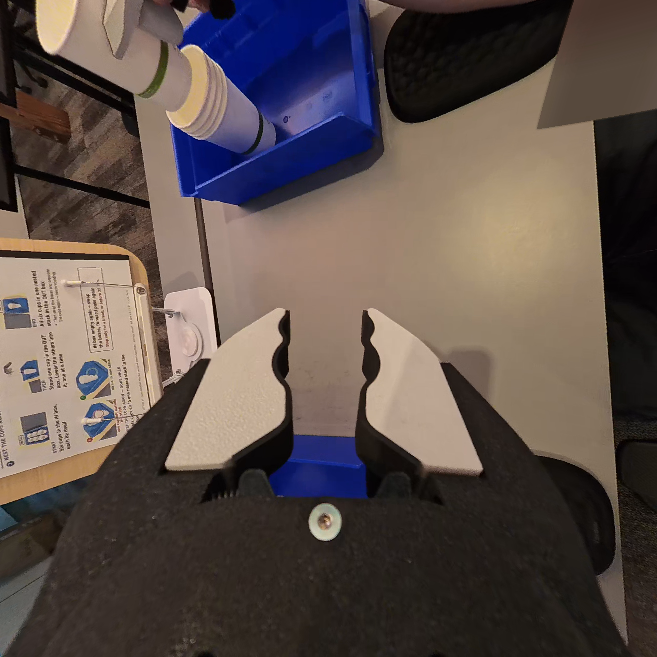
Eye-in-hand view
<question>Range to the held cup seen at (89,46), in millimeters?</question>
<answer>Approximately 248 mm</answer>
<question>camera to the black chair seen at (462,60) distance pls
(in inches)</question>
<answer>Approximately 11.8 in</answer>
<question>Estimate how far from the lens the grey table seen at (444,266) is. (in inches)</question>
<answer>Approximately 13.6 in</answer>
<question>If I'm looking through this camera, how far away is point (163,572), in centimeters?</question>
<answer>Approximately 4.3 cm</answer>
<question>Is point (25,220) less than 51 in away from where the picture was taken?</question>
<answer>No</answer>
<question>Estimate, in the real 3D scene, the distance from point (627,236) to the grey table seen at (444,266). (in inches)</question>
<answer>Approximately 9.8 in</answer>
